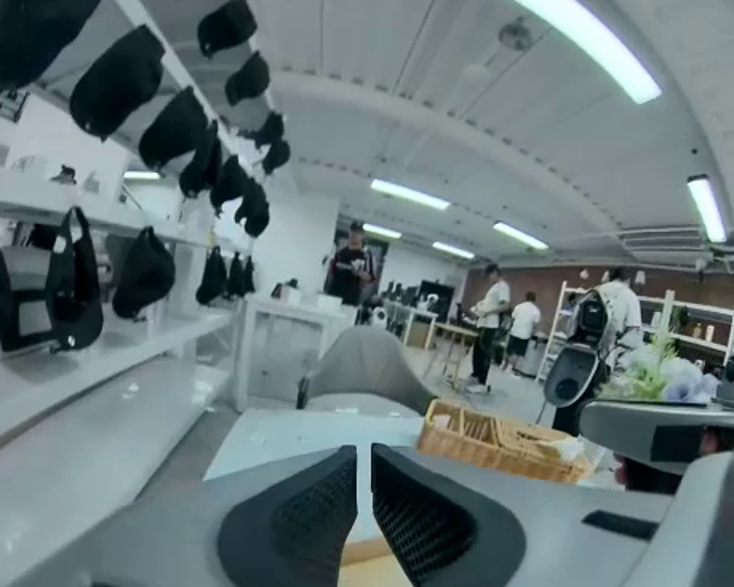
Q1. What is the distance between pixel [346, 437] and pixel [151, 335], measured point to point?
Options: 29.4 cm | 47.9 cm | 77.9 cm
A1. 77.9 cm

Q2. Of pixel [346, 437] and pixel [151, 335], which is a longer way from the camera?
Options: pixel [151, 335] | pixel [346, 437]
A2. pixel [151, 335]

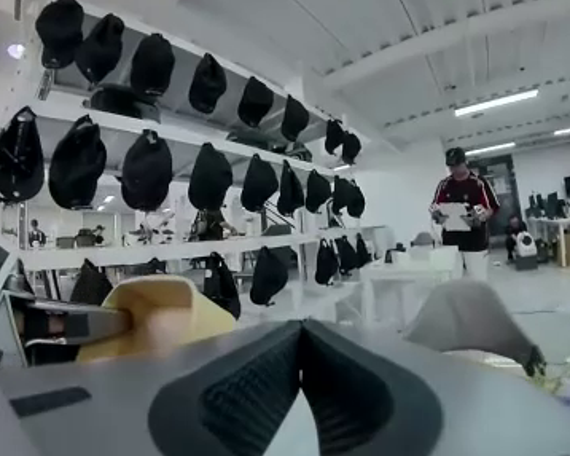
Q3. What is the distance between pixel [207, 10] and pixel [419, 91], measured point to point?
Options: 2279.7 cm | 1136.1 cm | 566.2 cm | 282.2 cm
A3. 282.2 cm

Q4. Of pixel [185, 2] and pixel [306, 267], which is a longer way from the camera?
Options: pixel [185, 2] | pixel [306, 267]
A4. pixel [306, 267]

